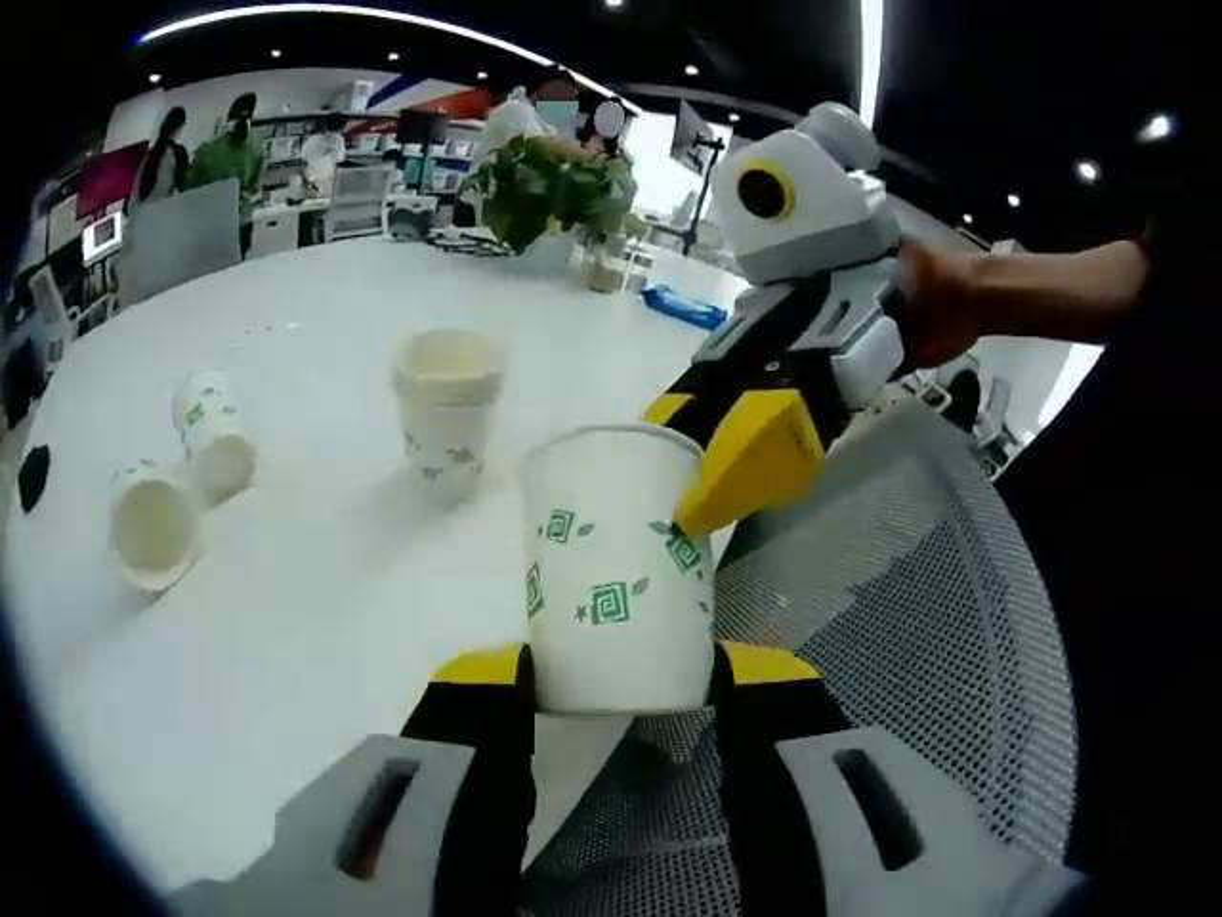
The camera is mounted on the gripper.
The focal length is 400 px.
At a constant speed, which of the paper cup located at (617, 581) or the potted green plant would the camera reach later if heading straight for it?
The potted green plant.
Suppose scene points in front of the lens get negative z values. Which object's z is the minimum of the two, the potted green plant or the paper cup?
The potted green plant.
